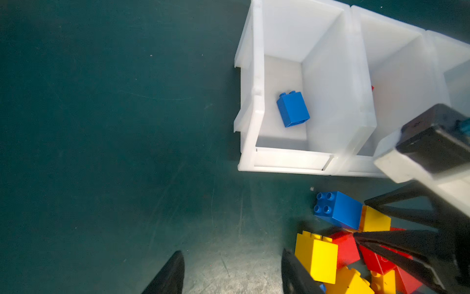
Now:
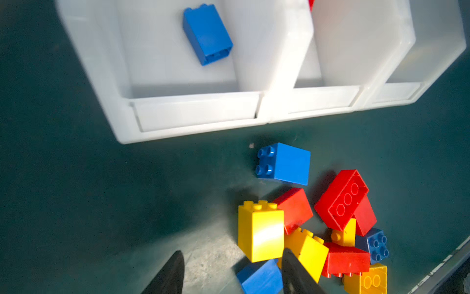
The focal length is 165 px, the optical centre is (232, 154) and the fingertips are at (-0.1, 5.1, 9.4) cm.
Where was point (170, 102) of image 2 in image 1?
[275, 152]
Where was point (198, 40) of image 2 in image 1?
[288, 113]
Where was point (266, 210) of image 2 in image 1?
[324, 241]
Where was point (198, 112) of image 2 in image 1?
[287, 160]
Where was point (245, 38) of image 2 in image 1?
[322, 116]
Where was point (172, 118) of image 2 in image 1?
[272, 161]
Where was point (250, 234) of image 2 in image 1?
[310, 256]
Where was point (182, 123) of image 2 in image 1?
[276, 165]
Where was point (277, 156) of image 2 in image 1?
[336, 201]
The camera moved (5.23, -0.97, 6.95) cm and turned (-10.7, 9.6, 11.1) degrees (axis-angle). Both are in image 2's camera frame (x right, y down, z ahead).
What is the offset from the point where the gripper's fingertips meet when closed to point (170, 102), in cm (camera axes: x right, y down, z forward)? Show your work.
Match in image 1: (275, 152)
Lens distortion: small
Corrected for the turn = (275, 152) rotated by (10.7, -9.6, -11.1) degrees = (243, 116)
Disparity in x = 243 - 170 = 73 px
Pixels from centre = 243 - 232 = 11 px
Depth = (focal length * move right - pixels from centre * move ahead) / disparity = (165 * 5.23 - 11 * 6.95) / 73 = (862.95 - 76.45) / 73 = 786.5 / 73 = 10.8 cm
Right of the camera: about -4.1 cm
Down from the camera: about -3.2 cm
From the fingertips = (right, down, depth) - fingertips = (-4.1, -3.2, 10.8) - (-0.1, 5.1, 9.4) = (-4.0, -8.3, 1.4) cm
Would closing now pinch that exact spot? no
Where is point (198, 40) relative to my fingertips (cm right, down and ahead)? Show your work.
Match in image 1: (288, 113)
Lens distortion: small
Corrected for the turn = (288, 113) rotated by (10.7, -9.6, -11.1) degrees = (249, 73)
Disparity in x = 249 - 198 = 51 px
Pixels from centre = 249 - 232 = 17 px
Depth = (focal length * move right - pixels from centre * move ahead) / disparity = (165 * 5.23 - 17 * 6.95) / 51 = (862.95 - 118.15) / 51 = 744.8 / 51 = 14.6 cm
Right of the camera: about -3.0 cm
Down from the camera: about -9.5 cm
From the fingertips = (right, down, depth) - fingertips = (-3.0, -9.5, 14.6) - (-0.1, 5.1, 9.4) = (-2.9, -14.6, 5.2) cm
Would closing now pinch that exact spot? no
